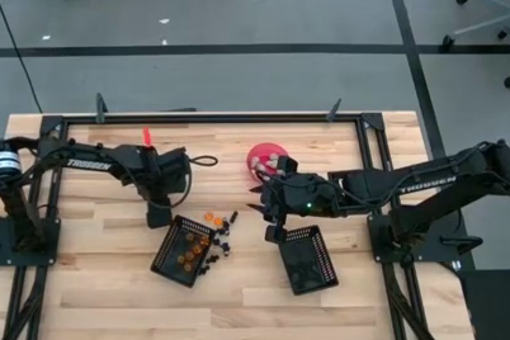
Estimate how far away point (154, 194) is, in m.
0.966
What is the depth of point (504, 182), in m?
0.664
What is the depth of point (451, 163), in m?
0.680
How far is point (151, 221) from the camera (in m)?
0.973
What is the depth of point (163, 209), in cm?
98.0
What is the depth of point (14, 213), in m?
0.832
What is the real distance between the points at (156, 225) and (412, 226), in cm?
57.8
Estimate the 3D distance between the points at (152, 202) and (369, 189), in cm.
51.6
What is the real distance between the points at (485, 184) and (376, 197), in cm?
18.0
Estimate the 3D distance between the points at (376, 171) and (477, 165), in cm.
15.5
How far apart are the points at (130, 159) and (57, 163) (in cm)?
15.4
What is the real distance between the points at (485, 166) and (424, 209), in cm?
21.6
